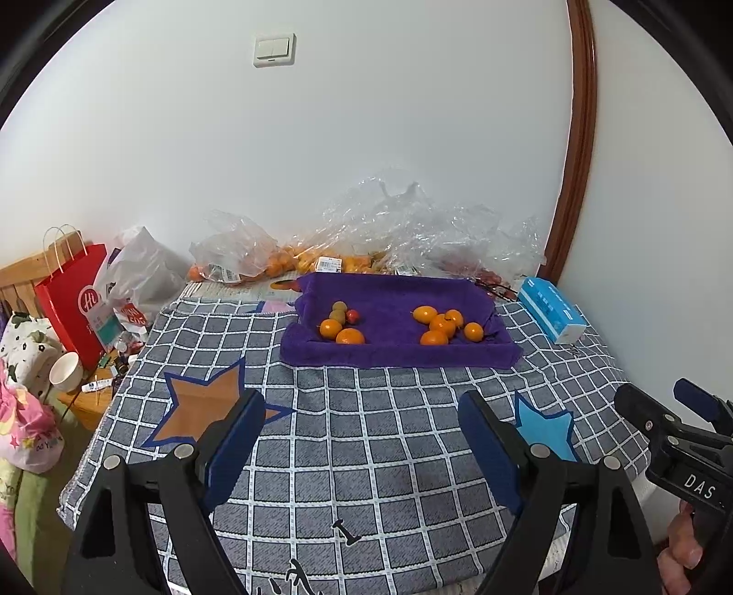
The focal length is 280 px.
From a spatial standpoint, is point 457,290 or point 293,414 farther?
point 457,290

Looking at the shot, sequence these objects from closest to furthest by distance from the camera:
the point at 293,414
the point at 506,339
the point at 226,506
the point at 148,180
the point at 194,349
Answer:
the point at 226,506 → the point at 293,414 → the point at 194,349 → the point at 506,339 → the point at 148,180

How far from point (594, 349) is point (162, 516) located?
77.5 cm

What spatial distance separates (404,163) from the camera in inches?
22.06

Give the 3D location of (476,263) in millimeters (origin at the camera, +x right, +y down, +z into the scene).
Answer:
(241, -115, 549)

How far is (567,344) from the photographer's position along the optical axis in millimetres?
467

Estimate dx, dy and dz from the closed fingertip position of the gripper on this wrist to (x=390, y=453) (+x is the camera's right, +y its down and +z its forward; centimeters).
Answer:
(3.2, 11.4, 15.2)

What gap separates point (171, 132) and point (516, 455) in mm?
771

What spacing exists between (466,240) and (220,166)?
1.841ft

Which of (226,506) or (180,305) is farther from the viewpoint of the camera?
(180,305)

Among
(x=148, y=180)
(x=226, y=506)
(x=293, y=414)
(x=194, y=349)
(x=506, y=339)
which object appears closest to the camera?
(x=226, y=506)

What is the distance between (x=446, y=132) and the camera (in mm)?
519

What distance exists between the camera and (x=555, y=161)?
55.2 cm

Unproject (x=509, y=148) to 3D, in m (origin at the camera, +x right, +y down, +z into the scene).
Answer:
(0.368, -0.422, 0.539)

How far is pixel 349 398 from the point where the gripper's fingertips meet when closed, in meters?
0.229

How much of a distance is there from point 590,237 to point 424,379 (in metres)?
0.640

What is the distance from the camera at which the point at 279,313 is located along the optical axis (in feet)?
1.560

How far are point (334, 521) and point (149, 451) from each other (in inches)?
8.97

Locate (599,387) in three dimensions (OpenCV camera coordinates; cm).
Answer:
(42.9, 12.6, 36.2)

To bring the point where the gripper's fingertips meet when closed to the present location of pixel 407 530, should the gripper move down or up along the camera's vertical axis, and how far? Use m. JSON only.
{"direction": "down", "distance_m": 0.170}

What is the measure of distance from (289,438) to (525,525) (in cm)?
27.9

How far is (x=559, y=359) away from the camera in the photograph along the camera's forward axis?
417mm

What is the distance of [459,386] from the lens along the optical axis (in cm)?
37.6

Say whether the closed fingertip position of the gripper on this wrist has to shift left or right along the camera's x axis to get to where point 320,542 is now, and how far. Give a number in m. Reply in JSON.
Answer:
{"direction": "left", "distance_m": 0.038}

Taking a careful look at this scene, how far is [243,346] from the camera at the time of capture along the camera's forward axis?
406 millimetres

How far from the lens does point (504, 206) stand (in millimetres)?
633

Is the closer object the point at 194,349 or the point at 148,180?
the point at 194,349
